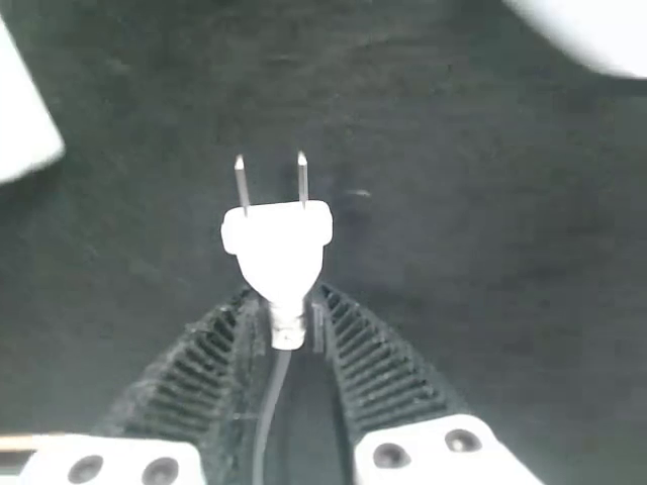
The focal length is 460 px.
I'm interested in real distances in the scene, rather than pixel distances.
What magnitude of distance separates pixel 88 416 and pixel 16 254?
0.06 m

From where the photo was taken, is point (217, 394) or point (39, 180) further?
point (39, 180)

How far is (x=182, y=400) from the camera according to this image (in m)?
0.09

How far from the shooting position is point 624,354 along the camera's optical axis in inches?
5.50

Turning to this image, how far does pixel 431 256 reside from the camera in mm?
125

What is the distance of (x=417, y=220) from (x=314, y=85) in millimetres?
43

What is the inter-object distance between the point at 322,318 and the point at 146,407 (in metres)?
0.04

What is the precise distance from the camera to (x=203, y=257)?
0.403ft

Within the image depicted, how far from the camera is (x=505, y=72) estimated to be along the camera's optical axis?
107mm

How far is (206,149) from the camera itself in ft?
0.37

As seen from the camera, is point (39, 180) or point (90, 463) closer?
point (90, 463)

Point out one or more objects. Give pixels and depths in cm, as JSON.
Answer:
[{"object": "white two-prong plug", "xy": [274, 233], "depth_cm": 10.3}]

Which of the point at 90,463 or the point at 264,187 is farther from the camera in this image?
the point at 264,187

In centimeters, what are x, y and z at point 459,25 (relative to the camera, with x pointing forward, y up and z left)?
(10.3, 4.7, -3.2)

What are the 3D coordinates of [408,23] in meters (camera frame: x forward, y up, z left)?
(0.103, 0.048, -0.020)

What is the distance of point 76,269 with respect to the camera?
123 millimetres

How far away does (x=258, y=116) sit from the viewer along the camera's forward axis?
109 mm

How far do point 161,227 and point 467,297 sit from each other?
0.282 ft
